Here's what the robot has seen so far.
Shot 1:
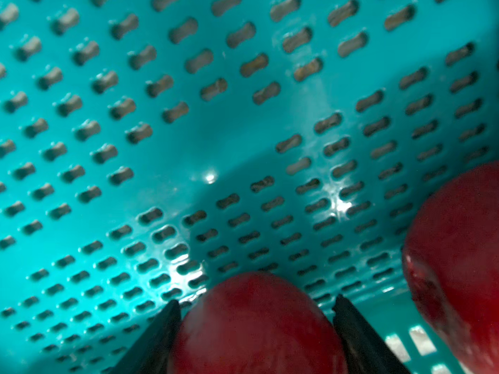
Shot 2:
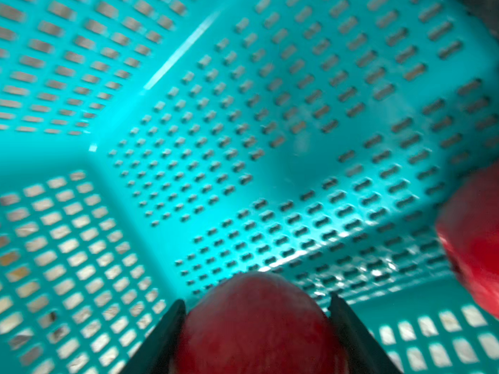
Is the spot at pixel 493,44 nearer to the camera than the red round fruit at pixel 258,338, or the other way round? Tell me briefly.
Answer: I'd say the red round fruit at pixel 258,338.
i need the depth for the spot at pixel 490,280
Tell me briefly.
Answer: Close to 8.1 cm.
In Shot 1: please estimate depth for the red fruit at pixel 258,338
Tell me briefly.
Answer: Estimated at 6.9 cm.
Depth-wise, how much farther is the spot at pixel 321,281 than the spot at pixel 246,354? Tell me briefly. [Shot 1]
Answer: Looks like 4.5 cm.
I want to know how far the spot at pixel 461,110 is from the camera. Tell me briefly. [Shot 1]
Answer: It's roughly 8.1 cm from the lens.
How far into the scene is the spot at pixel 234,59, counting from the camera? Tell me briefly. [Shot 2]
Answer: I'd say 13.8 cm.
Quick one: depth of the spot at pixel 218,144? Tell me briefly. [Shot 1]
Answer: That's 8.6 cm.
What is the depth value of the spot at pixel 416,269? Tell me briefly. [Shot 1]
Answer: Roughly 7.7 cm.
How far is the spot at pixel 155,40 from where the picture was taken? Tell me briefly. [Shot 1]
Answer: It's roughly 7.4 cm from the lens.
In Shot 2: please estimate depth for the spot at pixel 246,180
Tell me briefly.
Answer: 16.0 cm from the camera.
